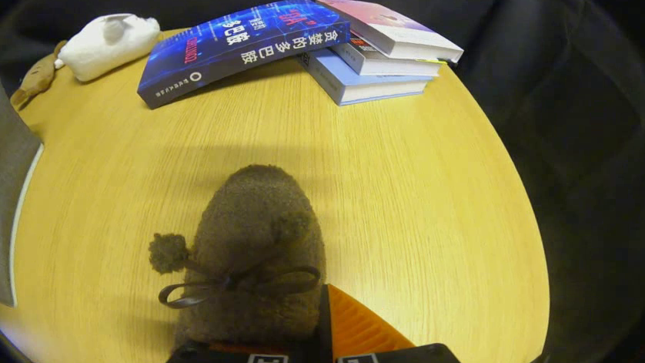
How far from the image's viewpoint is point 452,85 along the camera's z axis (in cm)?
40.3

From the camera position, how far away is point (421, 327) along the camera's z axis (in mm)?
168

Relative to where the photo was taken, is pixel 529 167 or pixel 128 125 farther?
pixel 529 167

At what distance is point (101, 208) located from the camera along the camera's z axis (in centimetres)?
17.7

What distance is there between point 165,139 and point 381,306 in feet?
0.92

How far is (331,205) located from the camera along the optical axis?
222 millimetres

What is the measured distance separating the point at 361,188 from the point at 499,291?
0.659ft

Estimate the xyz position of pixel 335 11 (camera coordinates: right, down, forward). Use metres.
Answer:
(0.024, -0.307, 0.310)

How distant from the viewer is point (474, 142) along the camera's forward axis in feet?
1.03

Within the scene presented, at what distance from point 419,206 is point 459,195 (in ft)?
0.20

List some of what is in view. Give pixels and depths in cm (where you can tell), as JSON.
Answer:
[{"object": "fuzzy brown shoe", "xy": [258, 250], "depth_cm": 12.2}, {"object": "white plush toy", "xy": [108, 45]}, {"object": "wooden table", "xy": [416, 211], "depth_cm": 23.3}, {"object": "small brown toy", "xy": [38, 78]}, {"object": "blue book", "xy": [238, 45], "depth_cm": 23.4}]

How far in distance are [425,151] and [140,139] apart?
332mm

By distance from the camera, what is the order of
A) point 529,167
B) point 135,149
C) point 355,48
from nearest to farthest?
point 135,149 < point 355,48 < point 529,167

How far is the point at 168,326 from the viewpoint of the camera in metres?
0.14

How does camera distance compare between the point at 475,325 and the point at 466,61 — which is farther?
the point at 466,61

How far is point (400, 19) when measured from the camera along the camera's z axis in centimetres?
33.0

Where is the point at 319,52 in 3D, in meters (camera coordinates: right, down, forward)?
(-0.002, -0.202, 0.305)

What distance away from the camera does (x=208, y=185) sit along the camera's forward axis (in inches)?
8.35
